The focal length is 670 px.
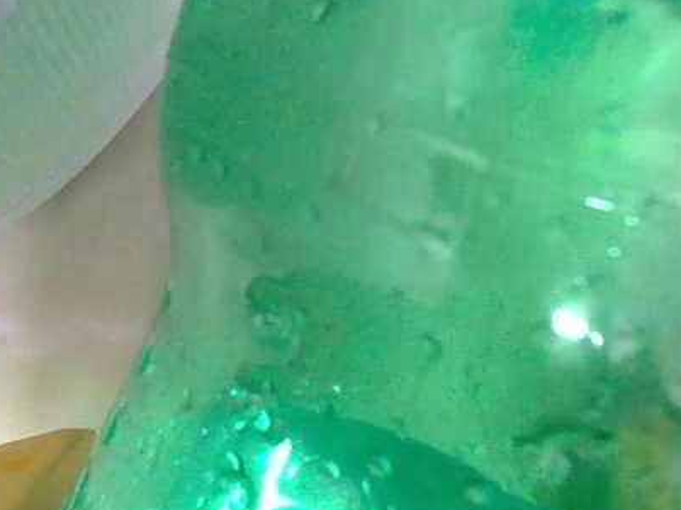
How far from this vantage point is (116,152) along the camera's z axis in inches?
4.53

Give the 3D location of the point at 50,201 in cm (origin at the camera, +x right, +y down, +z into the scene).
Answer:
(-5.1, -0.9, 11.3)

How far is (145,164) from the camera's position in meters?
0.12

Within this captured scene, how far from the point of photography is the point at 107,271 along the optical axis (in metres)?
0.12

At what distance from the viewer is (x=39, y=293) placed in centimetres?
11.4

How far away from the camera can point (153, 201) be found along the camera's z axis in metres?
0.12

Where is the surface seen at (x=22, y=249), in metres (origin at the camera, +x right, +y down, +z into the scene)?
(-0.055, -0.001, 0.113)

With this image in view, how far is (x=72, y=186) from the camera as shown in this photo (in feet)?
0.37

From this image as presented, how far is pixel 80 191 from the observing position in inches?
4.49

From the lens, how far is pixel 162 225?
11.9 cm

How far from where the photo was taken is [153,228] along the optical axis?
11.8 centimetres
